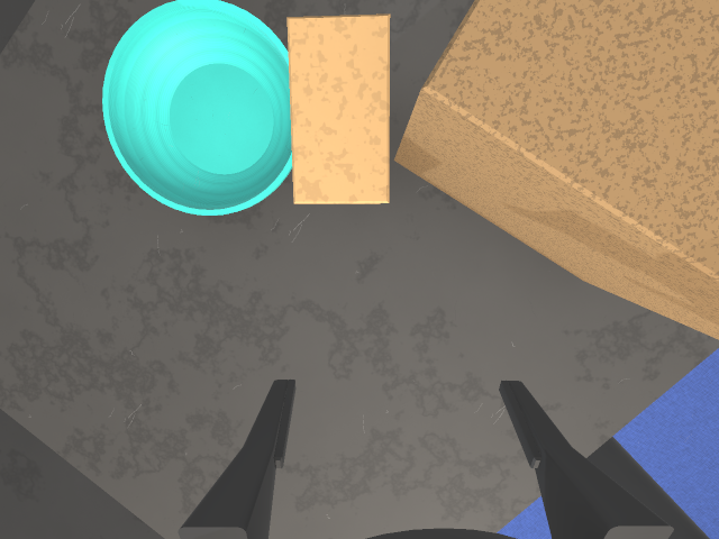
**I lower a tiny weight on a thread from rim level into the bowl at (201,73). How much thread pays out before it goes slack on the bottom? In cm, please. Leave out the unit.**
2.5

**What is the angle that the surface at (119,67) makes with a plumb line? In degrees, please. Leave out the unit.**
10

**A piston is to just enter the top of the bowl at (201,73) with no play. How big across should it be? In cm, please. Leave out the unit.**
10.1

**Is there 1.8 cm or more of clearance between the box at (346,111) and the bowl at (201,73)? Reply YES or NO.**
NO

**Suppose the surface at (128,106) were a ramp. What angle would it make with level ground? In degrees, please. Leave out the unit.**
57

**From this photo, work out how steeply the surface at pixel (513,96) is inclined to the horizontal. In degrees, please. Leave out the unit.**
0

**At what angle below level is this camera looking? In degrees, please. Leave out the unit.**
79

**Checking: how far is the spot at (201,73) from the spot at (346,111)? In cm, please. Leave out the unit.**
14.7

